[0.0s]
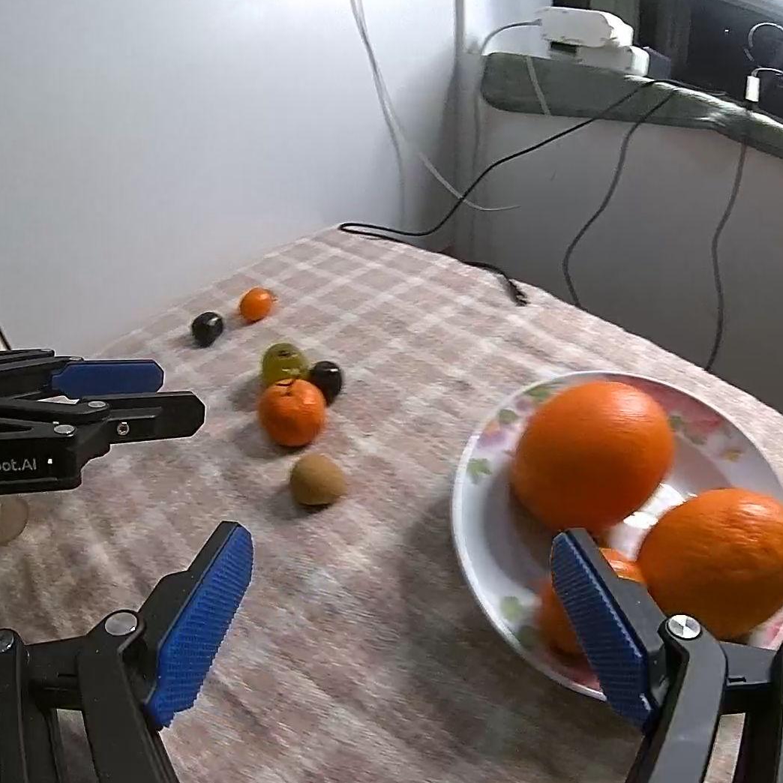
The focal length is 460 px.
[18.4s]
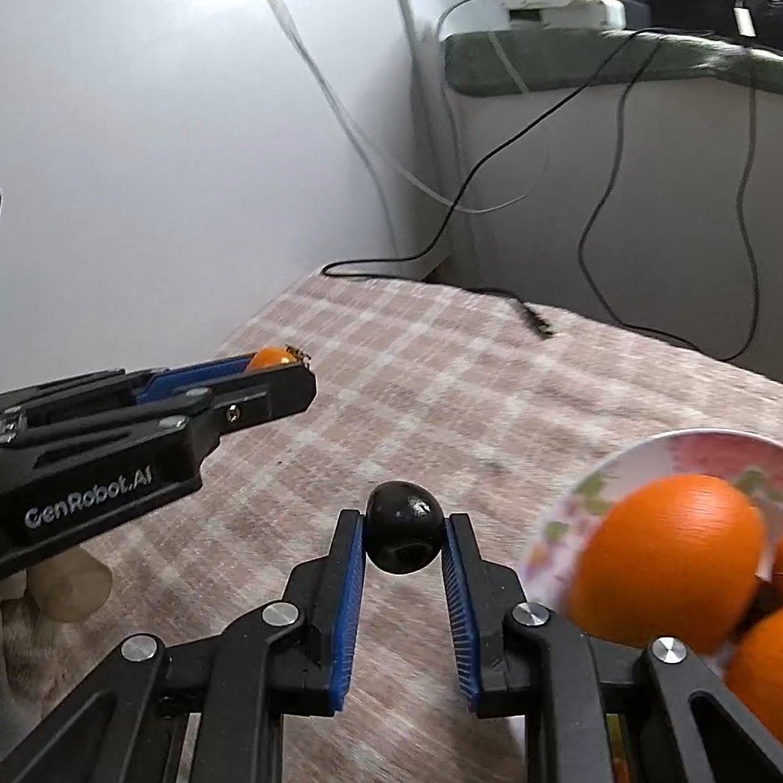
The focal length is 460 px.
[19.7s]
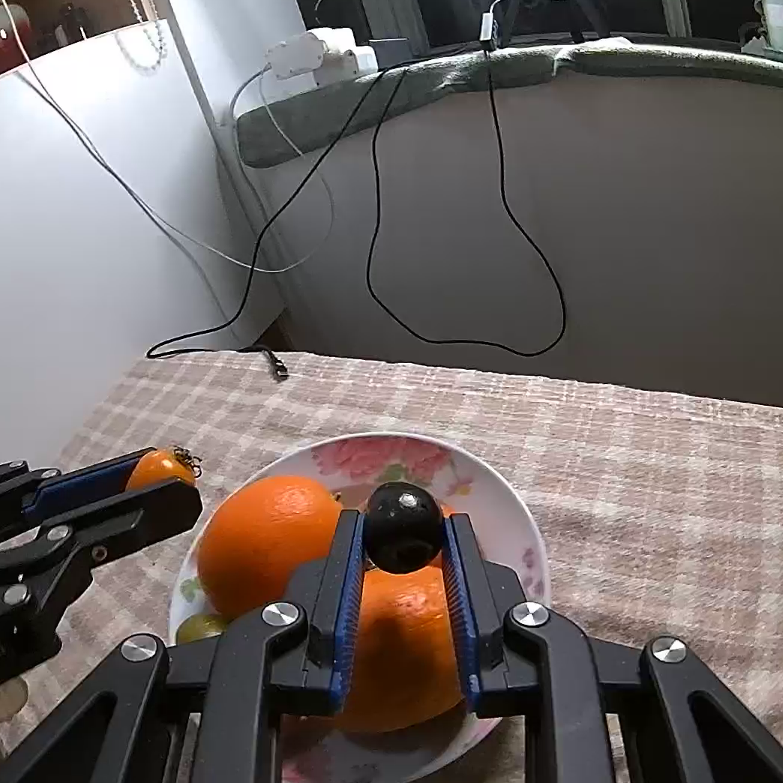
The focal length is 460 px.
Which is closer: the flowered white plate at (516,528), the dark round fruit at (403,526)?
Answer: the dark round fruit
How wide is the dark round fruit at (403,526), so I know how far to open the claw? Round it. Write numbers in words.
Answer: two centimetres
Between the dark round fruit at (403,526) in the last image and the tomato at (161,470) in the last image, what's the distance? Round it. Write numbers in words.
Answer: eight centimetres
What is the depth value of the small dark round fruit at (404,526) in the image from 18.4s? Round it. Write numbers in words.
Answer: eleven centimetres
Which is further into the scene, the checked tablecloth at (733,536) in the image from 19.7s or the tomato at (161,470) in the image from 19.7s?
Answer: the checked tablecloth
